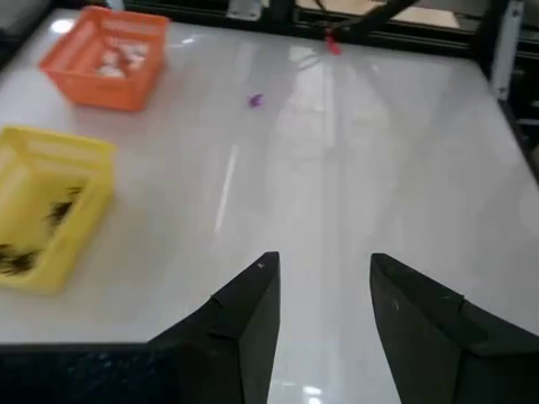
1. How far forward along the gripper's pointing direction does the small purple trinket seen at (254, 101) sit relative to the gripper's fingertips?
Roughly 16.5 in ahead of the tips.
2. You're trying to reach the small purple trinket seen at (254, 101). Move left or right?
Pretty sure it's left.
